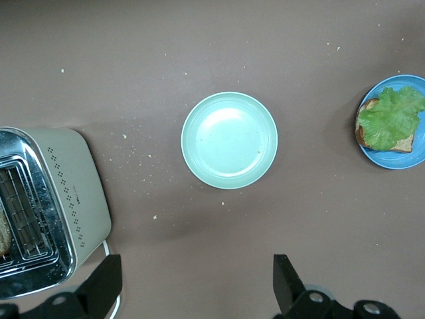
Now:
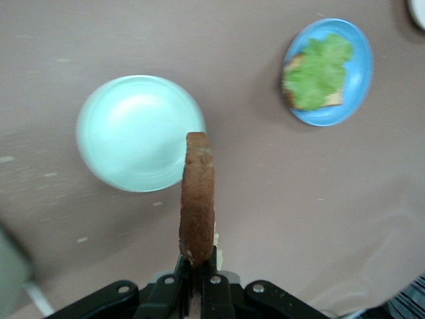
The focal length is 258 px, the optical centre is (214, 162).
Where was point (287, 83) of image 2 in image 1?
[361, 120]
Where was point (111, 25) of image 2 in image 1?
[225, 55]
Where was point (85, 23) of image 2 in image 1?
[208, 51]
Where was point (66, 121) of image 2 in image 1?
[174, 118]
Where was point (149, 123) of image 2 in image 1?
[234, 133]
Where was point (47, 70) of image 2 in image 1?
[172, 79]
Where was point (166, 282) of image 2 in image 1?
on the gripper
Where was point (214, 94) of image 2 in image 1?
[292, 120]
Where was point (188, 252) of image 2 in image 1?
on the gripper
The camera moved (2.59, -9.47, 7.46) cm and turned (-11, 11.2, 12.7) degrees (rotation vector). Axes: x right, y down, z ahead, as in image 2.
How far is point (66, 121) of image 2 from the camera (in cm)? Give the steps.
Same point in image 1: (174, 118)
Lens distortion: small
Corrected for the turn = (174, 118) rotated by (11, -11.2, -12.7) degrees = (101, 78)
Disparity in y = 78 - 121 = -43 px
Pixels from centre = 78 - 162 = -84 px
Depth = (focal length × move down - pixels from centre × move ahead) / disparity = (258 × (-9.47) - (-84) × 7.46) / (-43) = (-2443.26 - (-626.64)) / (-43) = -1816.62 / (-43) = 42.2 cm
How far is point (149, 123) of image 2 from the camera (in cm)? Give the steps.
Same point in image 1: (234, 133)
Lens distortion: small
Corrected for the turn = (234, 133) rotated by (11, -11.2, -12.7) degrees = (170, 83)
Disparity in y = 83 - 123 = -40 px
Pixels from centre = 83 - 162 = -79 px
Depth = (focal length × move down - pixels from centre × move ahead) / disparity = (258 × (-9.47) - (-79) × 7.46) / (-40) = (-2443.26 - (-589.34)) / (-40) = -1853.92 / (-40) = 46.3 cm
